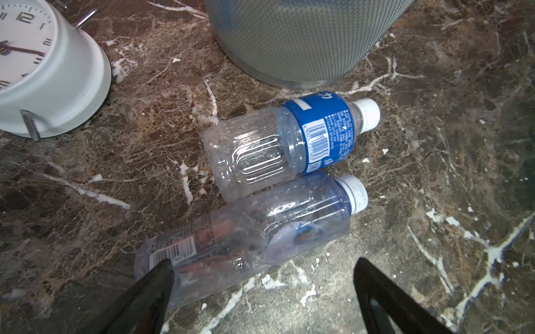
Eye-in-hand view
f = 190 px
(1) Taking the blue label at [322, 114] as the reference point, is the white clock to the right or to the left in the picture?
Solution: left
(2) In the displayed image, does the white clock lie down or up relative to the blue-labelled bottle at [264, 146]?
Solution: up
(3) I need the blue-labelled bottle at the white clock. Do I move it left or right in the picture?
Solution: left
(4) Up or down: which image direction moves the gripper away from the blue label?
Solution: down
